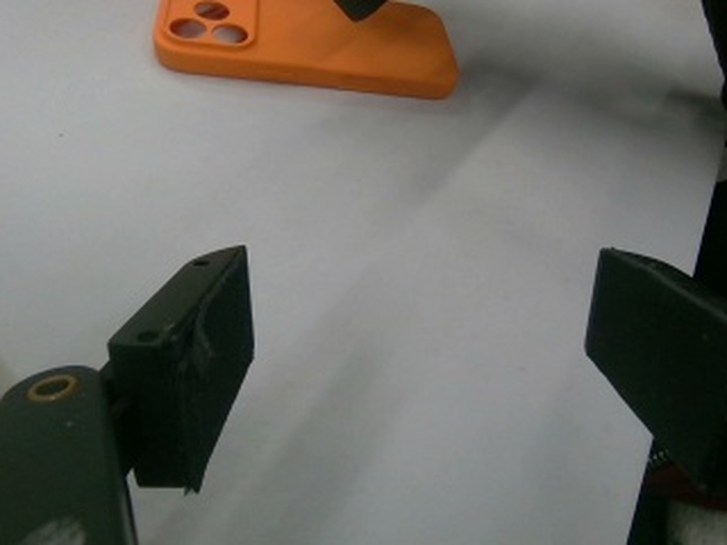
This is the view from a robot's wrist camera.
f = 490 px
Q: Give me the range from the camera to the spot at (703, 219). No need to be exact.
A: 25 cm
Q: Give me the range from the camera to the spot at (148, 393). No need to be exact.
A: 7 cm
Q: Give me the range from the camera to the spot at (337, 412). No need to be exact.
A: 16 cm
